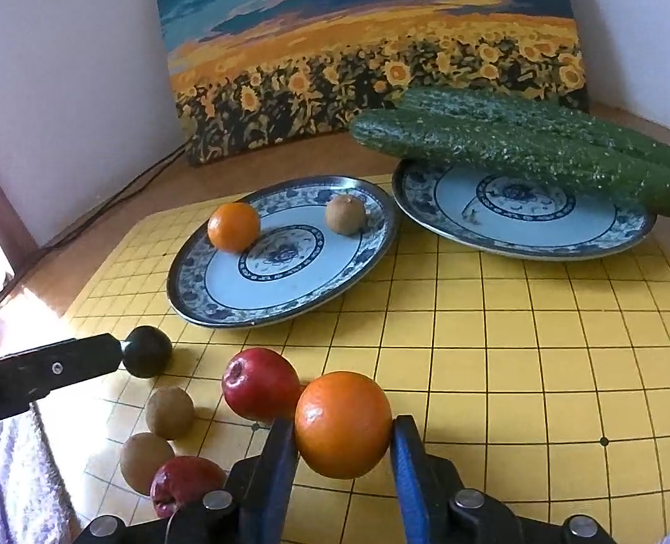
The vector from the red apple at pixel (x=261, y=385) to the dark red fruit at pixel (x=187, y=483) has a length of 4.6 cm.
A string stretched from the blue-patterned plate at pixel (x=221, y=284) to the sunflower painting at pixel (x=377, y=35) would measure 32.4 cm.
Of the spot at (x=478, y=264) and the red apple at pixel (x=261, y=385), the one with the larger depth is the spot at (x=478, y=264).
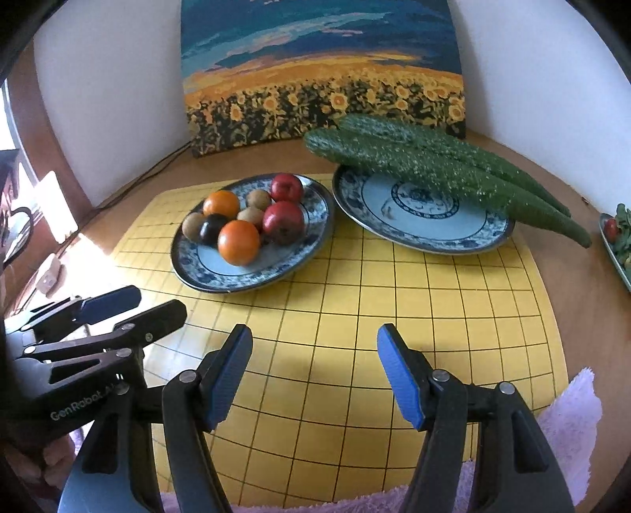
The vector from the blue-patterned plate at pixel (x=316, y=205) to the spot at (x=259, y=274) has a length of 8.1 cm.
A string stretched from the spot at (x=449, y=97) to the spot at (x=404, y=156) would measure 25.8 cm.
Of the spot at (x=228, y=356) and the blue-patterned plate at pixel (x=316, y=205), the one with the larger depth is the blue-patterned plate at pixel (x=316, y=205).
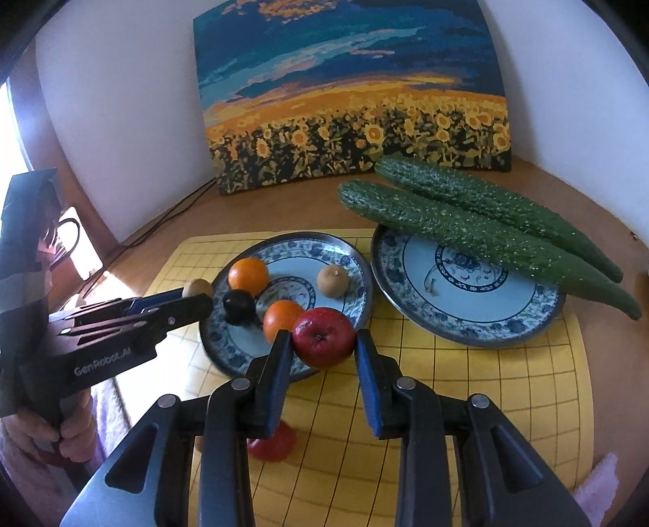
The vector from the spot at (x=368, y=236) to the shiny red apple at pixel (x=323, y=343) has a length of 15.6 cm.
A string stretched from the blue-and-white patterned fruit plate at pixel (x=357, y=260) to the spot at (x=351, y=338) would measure 10.1 cm.
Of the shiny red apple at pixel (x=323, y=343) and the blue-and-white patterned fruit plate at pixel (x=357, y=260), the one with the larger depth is the blue-and-white patterned fruit plate.
